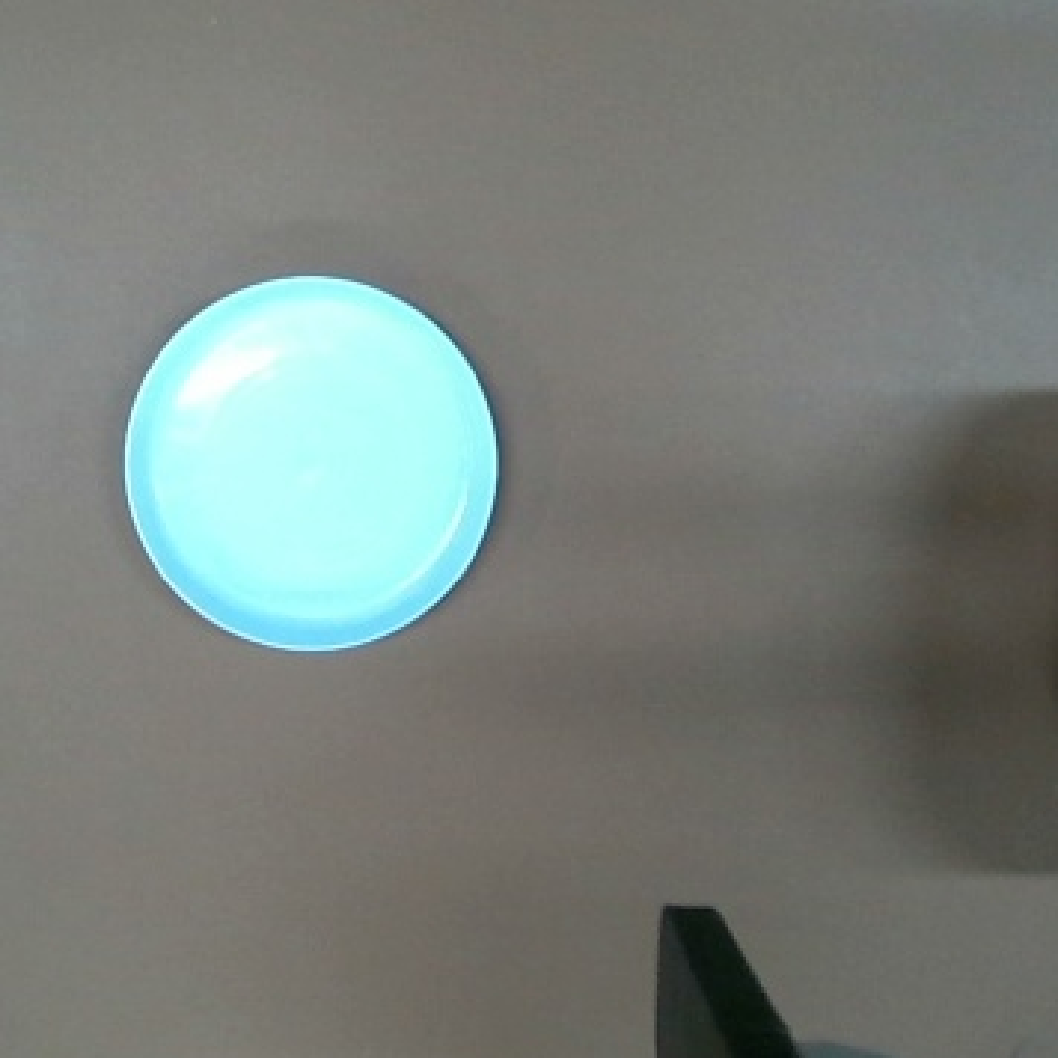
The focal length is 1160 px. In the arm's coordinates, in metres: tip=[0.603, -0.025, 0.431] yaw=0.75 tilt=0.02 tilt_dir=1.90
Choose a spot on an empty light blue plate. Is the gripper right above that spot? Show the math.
Empty light blue plate: at (310, 468)
Where the gripper would land: (365, 598)
Offset right in the image ≈ -0.026 m
Offset up in the image ≈ 0.068 m
Image right, in the arm's axes = (cos(yaw), sin(yaw)) = (cos(0.75), sin(0.75)) = (0.732, 0.682)
Image up, in the arm's axes = (-sin(yaw), cos(yaw)) = (-0.682, 0.732)
Move = offset right × image right + offset up × image up = -0.026 × (0.732, 0.682) + 0.068 × (-0.682, 0.732) = (-0.065, 0.032) m
Goal = tip + move = (0.603, -0.025) + (-0.065, 0.032) = (0.538, 0.007) m
Distance to move = √((-0.065)² + 0.032²) = 0.072 m
Lined up (within 0.02 m)? 0.072 ≥ 0.02, so no
